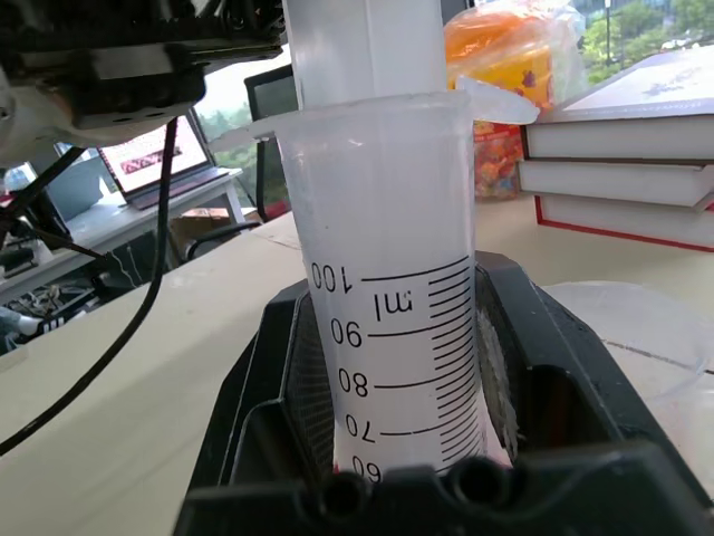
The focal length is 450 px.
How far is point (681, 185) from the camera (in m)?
0.30
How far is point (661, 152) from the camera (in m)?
0.30
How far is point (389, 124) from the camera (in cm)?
6.8
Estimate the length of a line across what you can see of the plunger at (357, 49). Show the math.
Physical size ≈ 2.6 cm
Edge pixels: (290, 54), (443, 43)
Apparent size = √((443 − 290)² + (54 − 43)²) = 153 px
